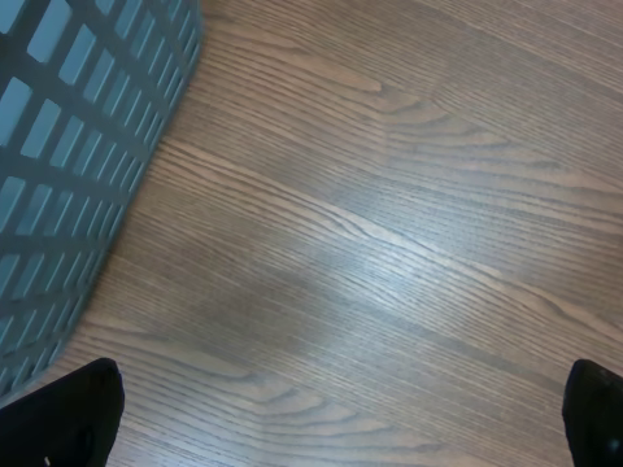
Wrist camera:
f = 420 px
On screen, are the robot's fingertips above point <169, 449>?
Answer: yes
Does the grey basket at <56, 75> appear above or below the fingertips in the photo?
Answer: above
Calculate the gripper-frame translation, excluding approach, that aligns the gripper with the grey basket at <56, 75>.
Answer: 11.9 cm left, then 5.5 cm up
